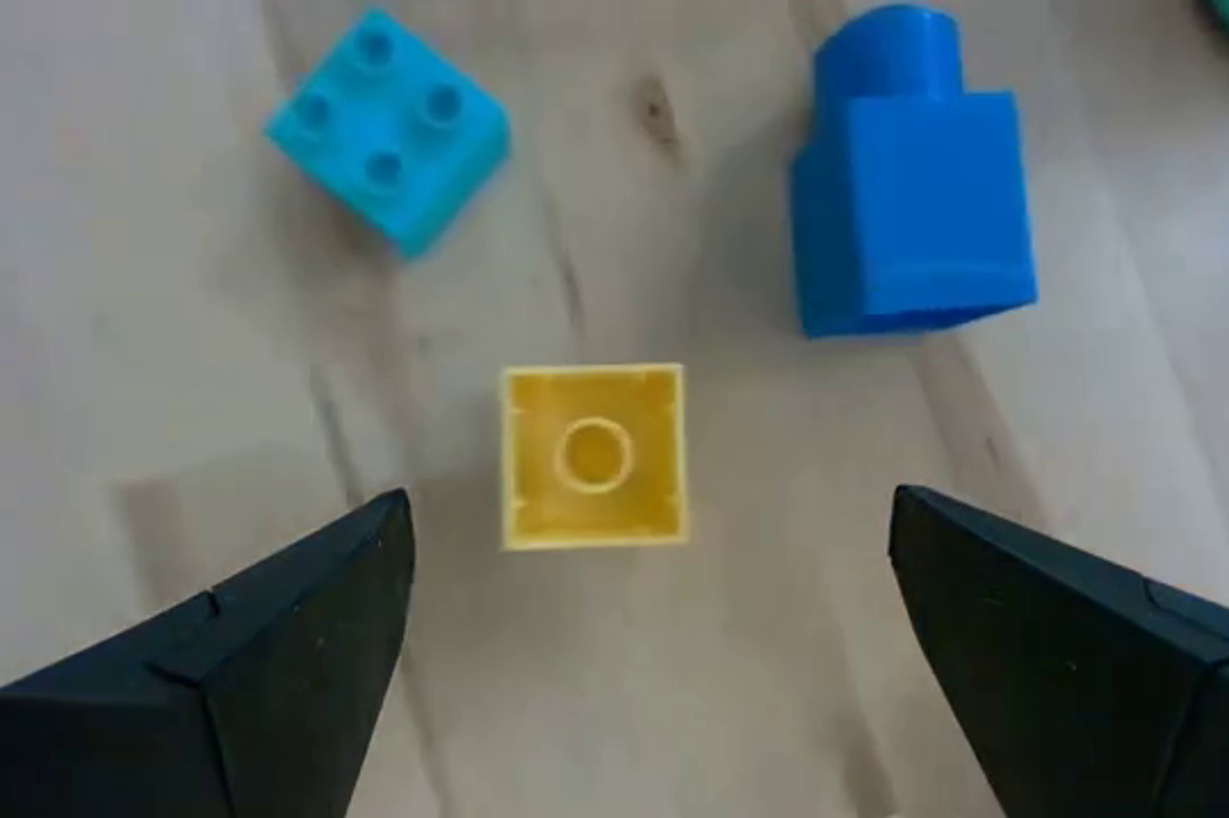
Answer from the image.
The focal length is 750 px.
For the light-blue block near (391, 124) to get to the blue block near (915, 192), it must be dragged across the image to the right.
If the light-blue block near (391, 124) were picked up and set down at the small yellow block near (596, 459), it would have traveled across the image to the right.
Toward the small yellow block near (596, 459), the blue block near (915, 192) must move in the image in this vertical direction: down.
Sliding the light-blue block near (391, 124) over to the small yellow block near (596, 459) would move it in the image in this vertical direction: down.
